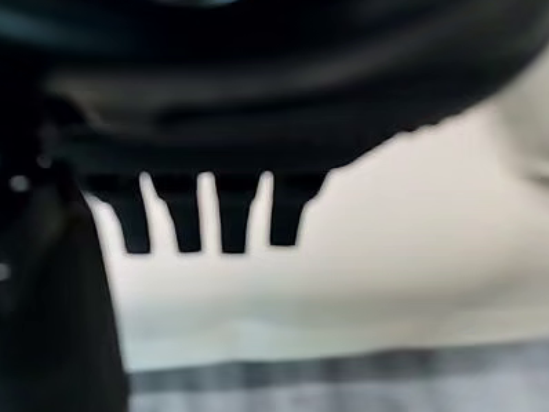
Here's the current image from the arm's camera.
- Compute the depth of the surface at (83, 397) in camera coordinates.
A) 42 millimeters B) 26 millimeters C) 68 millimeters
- C)
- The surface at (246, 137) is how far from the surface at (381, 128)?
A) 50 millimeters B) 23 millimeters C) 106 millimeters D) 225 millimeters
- B)
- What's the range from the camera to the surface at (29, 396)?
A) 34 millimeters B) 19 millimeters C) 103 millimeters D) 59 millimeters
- D)
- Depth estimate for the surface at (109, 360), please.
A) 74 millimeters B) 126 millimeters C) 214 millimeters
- A)
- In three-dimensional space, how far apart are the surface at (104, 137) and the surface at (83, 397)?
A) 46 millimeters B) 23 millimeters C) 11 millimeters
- A)
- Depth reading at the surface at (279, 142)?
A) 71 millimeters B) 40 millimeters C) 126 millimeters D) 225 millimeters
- A)
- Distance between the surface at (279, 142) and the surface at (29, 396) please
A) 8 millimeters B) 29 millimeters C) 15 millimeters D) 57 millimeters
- D)
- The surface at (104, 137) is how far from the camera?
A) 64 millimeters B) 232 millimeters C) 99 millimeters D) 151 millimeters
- A)
